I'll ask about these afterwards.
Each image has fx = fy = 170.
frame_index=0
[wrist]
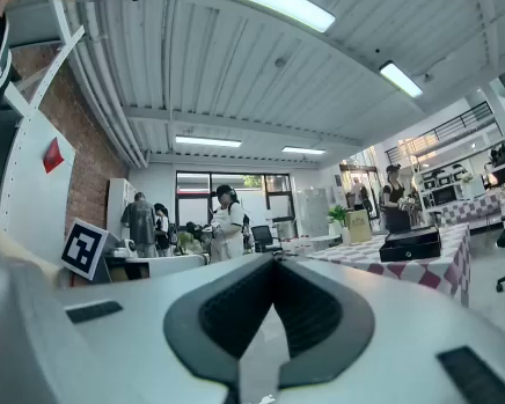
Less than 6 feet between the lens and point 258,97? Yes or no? No.
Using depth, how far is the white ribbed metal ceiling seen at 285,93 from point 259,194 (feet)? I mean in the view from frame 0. 10.2 feet.
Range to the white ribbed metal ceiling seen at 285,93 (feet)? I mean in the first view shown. 7.7 feet.
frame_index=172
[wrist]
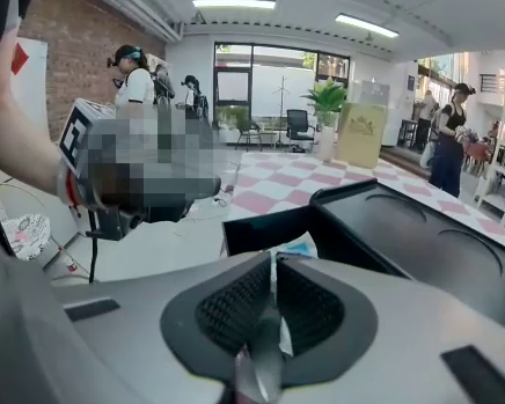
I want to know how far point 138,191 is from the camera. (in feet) 0.6 feet.
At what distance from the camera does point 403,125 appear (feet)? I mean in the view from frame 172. 11.8 feet.
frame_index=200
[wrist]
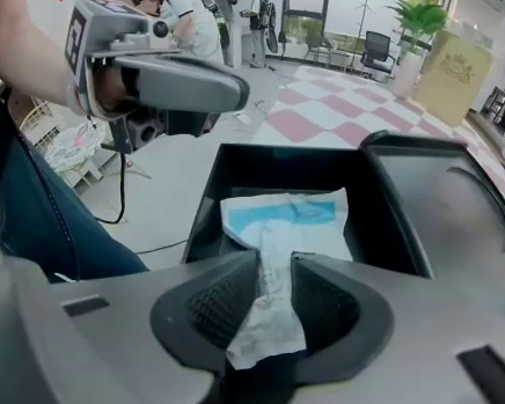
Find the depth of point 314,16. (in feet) 7.4 feet.
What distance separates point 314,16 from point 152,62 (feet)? 15.0 feet.
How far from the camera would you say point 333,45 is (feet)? 8.4 feet.
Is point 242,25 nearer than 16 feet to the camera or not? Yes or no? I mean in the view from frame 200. Yes.
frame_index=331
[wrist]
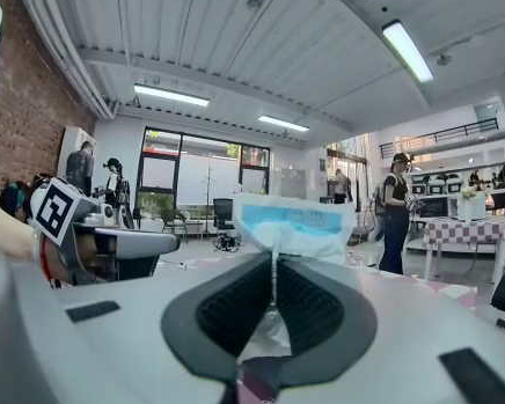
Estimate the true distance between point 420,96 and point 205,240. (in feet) 17.1 feet.
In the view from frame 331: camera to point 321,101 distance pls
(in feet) 9.3 feet.
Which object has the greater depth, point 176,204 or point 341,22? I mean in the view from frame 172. Point 341,22.
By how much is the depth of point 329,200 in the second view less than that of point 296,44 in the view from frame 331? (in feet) 4.4 feet.
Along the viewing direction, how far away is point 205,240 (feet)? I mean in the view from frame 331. 13.6 feet.
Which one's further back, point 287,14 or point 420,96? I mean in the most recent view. Point 420,96.
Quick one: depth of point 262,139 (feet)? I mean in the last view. 15.4 feet.
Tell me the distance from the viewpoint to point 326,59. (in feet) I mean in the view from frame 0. 5.4 feet.
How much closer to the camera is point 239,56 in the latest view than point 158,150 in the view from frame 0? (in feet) 7.1 feet.
